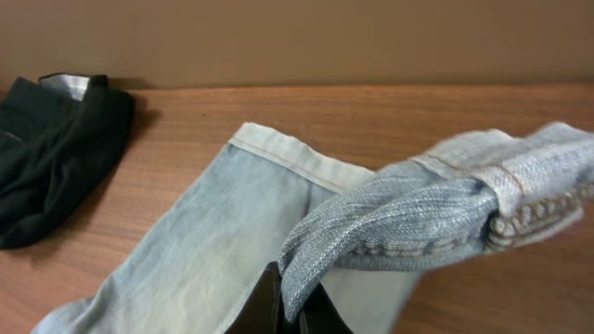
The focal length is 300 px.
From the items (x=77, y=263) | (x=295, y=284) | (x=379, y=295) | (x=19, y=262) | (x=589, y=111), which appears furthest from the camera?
(x=19, y=262)

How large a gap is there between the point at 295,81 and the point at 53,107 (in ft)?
1.29

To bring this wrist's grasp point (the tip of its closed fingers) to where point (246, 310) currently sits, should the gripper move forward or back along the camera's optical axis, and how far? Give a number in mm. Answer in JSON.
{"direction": "back", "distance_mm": 32}

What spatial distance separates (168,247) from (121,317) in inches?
3.01

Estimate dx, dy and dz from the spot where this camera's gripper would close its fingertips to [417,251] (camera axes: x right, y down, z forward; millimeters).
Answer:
(36, -10, -7)

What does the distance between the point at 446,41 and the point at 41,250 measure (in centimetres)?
51.9

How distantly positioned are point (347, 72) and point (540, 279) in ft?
0.84

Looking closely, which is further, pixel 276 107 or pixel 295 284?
pixel 276 107

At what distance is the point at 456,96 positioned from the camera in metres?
0.30

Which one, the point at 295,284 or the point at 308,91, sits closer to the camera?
the point at 295,284

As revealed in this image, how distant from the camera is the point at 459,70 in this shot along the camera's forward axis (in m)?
0.30

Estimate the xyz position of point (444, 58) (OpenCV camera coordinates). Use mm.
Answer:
(146, -104, 291)

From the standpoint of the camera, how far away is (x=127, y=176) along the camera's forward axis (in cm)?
39.7

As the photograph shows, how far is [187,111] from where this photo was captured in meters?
0.43

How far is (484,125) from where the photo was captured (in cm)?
27.6

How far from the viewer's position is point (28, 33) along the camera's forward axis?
0.46m

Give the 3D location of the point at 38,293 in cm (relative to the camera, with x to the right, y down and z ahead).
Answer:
(-29.1, 14.6, 34.0)

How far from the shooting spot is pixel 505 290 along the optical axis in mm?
207

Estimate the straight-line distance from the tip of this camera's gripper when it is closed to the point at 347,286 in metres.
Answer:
0.16

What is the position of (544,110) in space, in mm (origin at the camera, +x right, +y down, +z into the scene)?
(223, -49, 265)

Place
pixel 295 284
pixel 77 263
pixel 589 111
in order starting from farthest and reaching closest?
pixel 77 263, pixel 589 111, pixel 295 284

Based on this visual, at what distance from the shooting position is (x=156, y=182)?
1.227ft

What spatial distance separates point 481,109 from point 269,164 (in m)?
0.22

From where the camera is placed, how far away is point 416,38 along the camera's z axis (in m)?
0.28

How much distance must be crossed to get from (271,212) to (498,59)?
25.8cm

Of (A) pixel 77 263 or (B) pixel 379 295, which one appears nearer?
(B) pixel 379 295

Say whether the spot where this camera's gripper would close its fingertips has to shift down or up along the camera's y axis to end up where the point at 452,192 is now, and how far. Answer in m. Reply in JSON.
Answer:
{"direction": "up", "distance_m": 0.027}
